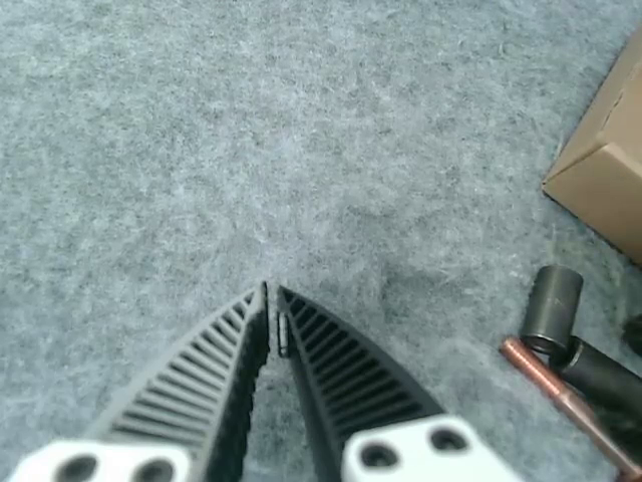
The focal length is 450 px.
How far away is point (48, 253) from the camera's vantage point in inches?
6.01

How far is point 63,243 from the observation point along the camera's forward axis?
15.4 centimetres

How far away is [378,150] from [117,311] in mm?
114

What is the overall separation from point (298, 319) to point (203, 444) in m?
0.045

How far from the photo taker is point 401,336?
0.162 meters

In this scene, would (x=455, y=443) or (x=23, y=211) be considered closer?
(x=455, y=443)

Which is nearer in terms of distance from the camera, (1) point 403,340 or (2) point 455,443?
(2) point 455,443

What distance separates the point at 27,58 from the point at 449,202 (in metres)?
0.175

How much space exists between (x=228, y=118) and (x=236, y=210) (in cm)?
3.9

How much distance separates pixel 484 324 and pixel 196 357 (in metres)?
0.113

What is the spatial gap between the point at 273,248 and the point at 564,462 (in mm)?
125

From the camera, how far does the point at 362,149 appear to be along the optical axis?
0.183m

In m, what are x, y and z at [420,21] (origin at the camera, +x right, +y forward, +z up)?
(0.047, 0.209, 0.102)

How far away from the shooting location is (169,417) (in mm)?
83

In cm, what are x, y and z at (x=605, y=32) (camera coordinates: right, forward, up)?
(15.2, 23.9, 11.2)

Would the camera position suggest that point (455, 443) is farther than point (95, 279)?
No

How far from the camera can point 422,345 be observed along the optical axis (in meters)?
0.162

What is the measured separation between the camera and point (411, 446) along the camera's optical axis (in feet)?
0.242

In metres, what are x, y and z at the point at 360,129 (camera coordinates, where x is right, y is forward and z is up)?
(0.017, 0.186, 0.047)

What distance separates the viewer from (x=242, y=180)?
17.1cm

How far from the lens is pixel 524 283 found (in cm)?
17.8
